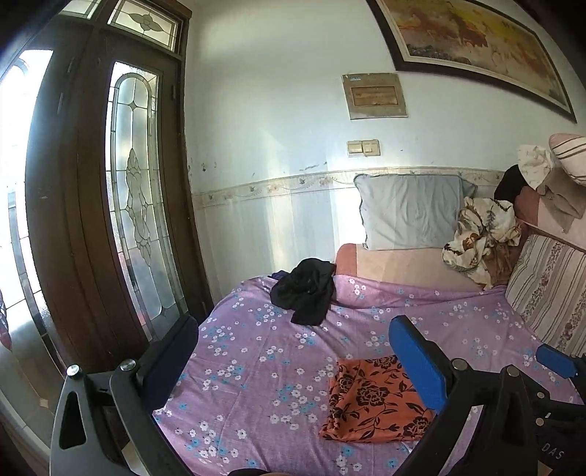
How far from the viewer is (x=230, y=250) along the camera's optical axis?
4.692ft

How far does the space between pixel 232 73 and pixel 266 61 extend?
234 millimetres

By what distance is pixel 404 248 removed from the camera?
3.272 feet

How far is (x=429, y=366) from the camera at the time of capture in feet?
0.223

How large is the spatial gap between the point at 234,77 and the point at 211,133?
1.344 ft

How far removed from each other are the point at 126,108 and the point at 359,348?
1.519 metres

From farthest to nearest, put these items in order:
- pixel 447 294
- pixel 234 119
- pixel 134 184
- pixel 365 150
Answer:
pixel 234 119
pixel 365 150
pixel 134 184
pixel 447 294

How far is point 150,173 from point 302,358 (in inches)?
44.87

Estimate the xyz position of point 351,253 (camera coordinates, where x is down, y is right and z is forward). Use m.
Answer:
(0.006, 0.287, 1.064)

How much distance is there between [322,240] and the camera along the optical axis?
4.102ft

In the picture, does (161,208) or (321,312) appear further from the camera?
(161,208)

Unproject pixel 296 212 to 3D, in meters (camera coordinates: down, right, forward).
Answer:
(-0.218, 0.025, 1.248)

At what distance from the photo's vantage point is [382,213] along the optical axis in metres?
1.018

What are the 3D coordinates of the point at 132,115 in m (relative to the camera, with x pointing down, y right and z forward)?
(-0.721, -0.844, 0.794)

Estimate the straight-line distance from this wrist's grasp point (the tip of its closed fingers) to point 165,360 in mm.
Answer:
78

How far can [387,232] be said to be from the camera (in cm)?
101.6

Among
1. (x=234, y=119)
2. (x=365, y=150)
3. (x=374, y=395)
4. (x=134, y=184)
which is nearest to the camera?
(x=374, y=395)

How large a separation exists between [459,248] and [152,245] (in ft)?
4.954

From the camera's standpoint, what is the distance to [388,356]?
0.605 meters

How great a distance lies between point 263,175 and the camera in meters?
1.240

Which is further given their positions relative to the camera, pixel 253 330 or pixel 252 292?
pixel 252 292

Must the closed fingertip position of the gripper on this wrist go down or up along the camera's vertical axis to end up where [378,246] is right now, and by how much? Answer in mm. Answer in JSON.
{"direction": "up", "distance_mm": 59}

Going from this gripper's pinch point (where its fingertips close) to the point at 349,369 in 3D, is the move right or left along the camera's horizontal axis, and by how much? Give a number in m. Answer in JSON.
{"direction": "right", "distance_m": 0.149}

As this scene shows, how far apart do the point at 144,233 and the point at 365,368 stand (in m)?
1.116

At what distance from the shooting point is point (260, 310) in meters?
0.967

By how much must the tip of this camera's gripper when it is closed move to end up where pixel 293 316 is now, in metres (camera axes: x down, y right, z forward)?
(0.219, 0.005, 0.740)

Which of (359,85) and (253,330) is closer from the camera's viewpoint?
(253,330)
